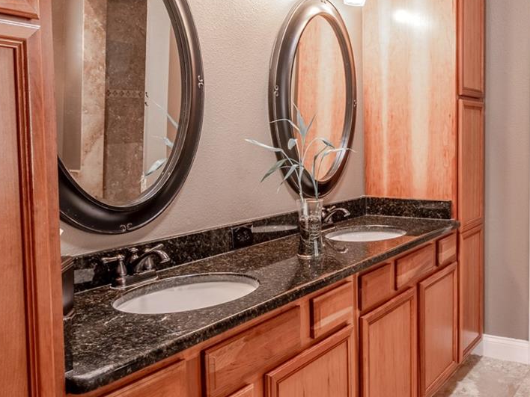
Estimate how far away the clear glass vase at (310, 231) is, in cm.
200.6
